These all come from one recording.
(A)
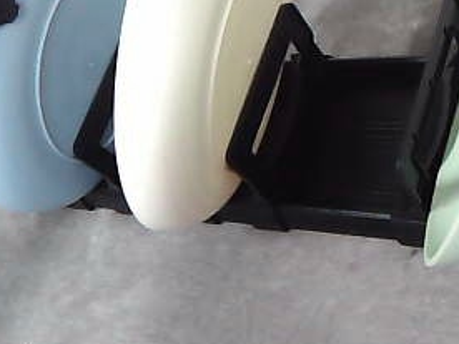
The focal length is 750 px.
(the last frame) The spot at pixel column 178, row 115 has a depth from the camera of 0.337 m.
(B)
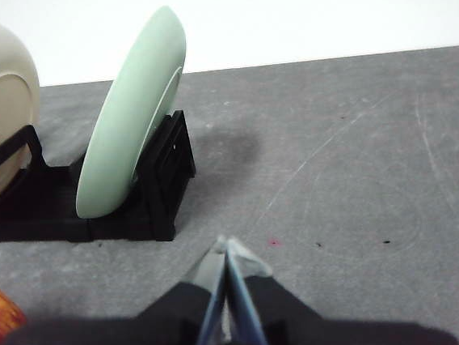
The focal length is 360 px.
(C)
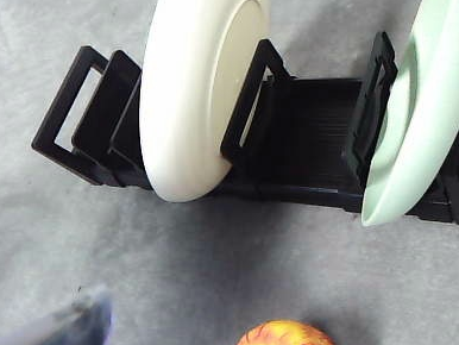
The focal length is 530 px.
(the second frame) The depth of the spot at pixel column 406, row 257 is 0.278 m.
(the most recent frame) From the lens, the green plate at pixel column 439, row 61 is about 0.223 m away.
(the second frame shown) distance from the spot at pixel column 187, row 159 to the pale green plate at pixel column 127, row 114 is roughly 0.166 m
